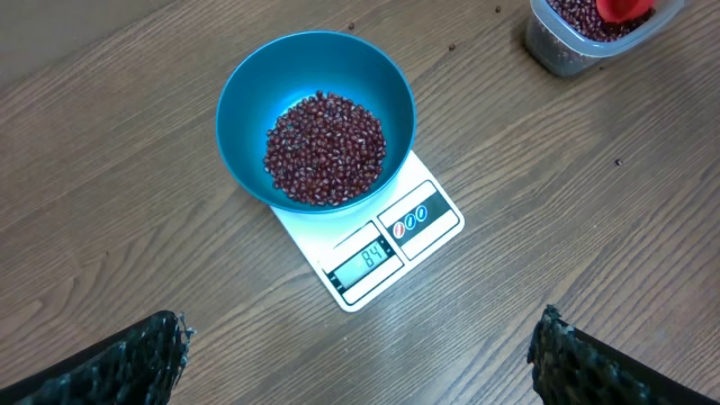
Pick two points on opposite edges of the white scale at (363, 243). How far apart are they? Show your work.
Real size ≈ 15.0 cm
Edge pixels: (310, 262), (433, 177)
Apparent size = √((433 - 310)² + (262 - 177)²) = 150 px
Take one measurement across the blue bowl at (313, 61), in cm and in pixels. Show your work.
Real size ≈ 16.1 cm
Edge pixels: (316, 32), (316, 212)
Apparent size = 212 - 32 = 180 px
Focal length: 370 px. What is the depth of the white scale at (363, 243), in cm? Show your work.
Distance from the camera = focal length × real size / apparent size = 370 × 15.0 / 150 = 37.0 cm
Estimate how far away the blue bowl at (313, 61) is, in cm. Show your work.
Distance from the camera = focal length × real size / apparent size = 370 × 16.1 / 180 = 33.1 cm
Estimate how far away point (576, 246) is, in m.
0.38
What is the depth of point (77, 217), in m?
0.38
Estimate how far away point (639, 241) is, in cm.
38.2
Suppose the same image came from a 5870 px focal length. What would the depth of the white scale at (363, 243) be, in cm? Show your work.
Distance from the camera = focal length × real size / apparent size = 5870 × 15.0 / 150 = 587.0 cm
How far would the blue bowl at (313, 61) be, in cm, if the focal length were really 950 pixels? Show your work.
Distance from the camera = focal length × real size / apparent size = 950 × 16.1 / 180 = 85.0 cm
